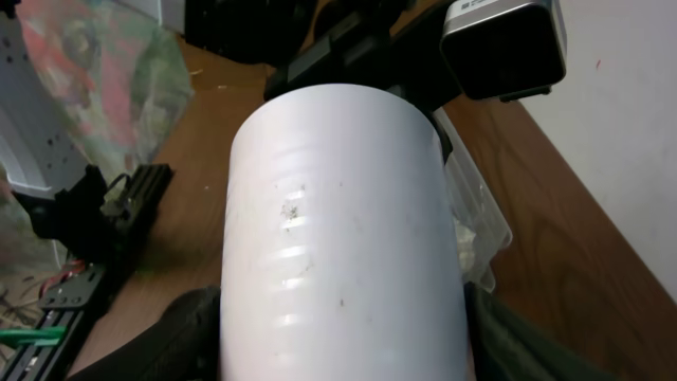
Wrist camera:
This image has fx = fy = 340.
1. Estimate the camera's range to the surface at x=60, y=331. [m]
About 0.420 m
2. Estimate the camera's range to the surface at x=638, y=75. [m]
About 0.454 m
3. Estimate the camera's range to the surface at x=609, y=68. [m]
About 0.503 m
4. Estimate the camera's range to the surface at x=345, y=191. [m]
About 0.081 m
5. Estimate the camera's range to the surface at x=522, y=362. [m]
About 0.061 m
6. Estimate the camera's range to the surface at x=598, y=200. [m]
About 0.538 m
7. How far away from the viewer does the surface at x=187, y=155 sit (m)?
About 0.709 m
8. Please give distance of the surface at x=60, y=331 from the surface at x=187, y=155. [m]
About 0.381 m
